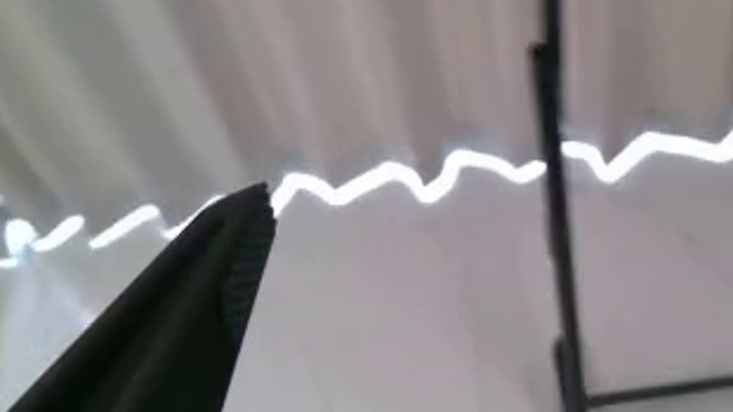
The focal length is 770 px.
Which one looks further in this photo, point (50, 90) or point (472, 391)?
point (50, 90)

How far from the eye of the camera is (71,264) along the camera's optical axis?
5.587ft

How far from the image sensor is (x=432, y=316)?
1404 millimetres

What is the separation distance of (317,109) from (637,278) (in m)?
0.710

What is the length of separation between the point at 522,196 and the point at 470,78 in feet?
0.861

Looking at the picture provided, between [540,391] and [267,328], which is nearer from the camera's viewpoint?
[540,391]

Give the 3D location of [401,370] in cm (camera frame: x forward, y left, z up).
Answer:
(133.6, -6.3, -28.8)

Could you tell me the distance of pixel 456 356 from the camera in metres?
1.329

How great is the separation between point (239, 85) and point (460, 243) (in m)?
0.520

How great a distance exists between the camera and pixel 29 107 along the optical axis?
1547 mm

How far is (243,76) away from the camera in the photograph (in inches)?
59.85

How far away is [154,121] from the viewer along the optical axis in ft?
5.178

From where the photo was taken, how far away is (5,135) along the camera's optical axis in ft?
5.213

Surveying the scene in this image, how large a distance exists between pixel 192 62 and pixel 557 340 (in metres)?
0.831

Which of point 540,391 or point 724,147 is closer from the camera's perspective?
point 540,391

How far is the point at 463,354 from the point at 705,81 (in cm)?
76.6

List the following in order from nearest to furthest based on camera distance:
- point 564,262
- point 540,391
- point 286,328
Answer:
point 564,262 → point 540,391 → point 286,328

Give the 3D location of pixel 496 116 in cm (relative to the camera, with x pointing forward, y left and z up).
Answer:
(160.0, -27.3, 18.6)

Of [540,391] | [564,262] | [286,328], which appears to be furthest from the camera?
[286,328]

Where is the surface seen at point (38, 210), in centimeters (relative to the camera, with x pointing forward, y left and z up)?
(172.6, 66.6, -1.3)

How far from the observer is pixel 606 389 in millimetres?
1211

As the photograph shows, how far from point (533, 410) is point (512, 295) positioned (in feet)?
0.800

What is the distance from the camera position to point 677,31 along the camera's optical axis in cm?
143.3
